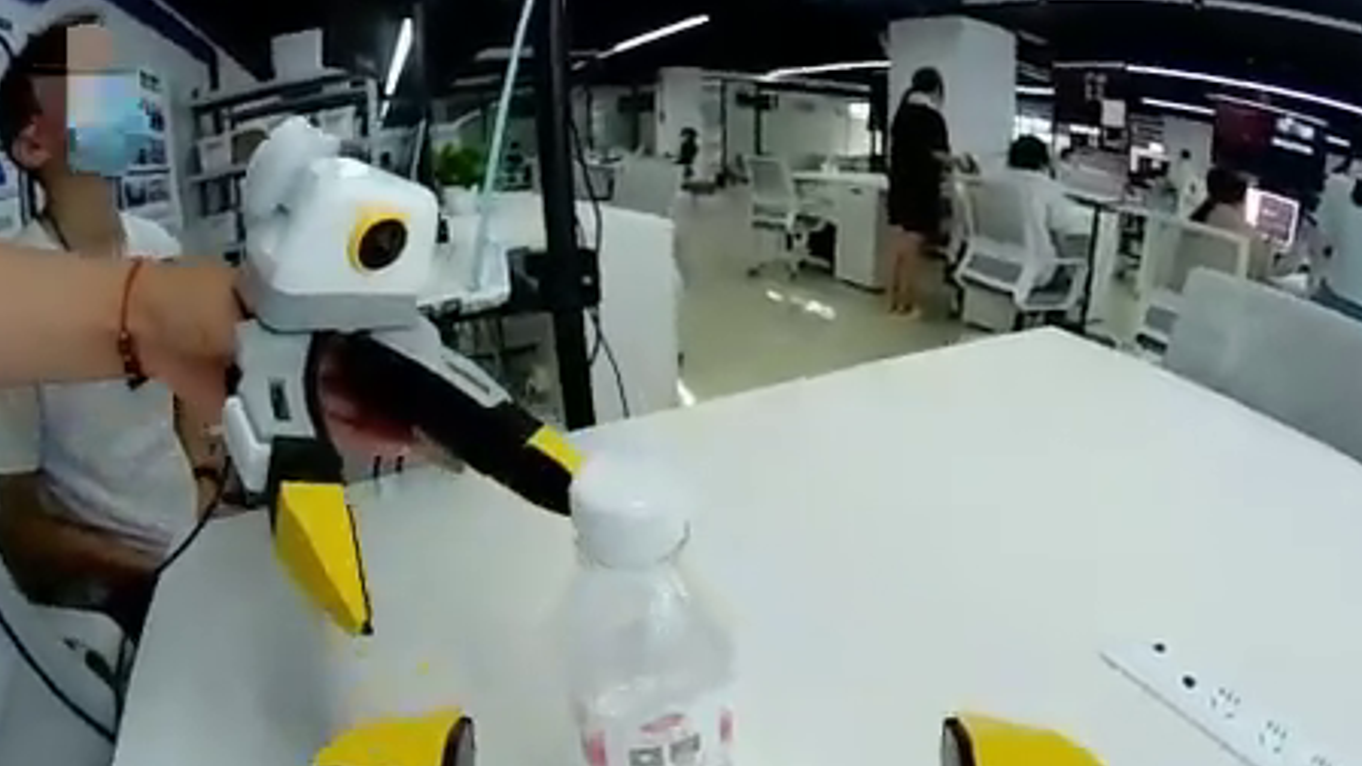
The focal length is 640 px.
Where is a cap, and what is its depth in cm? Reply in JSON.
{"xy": [630, 509], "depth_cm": 16.3}
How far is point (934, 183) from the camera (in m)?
3.214
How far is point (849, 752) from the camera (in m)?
0.278
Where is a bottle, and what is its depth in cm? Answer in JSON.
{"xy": [649, 655], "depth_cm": 17.5}
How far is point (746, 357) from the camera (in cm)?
299.5
